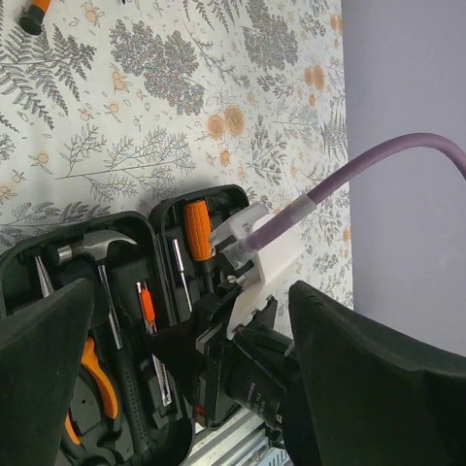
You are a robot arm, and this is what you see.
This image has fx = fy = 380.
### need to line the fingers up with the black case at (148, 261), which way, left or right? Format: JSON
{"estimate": "left"}

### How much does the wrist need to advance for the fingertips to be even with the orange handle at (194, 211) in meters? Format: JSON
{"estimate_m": 0.188}

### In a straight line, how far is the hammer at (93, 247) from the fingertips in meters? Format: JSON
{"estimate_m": 0.175}

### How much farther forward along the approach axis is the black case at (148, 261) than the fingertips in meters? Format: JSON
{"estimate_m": 0.121}

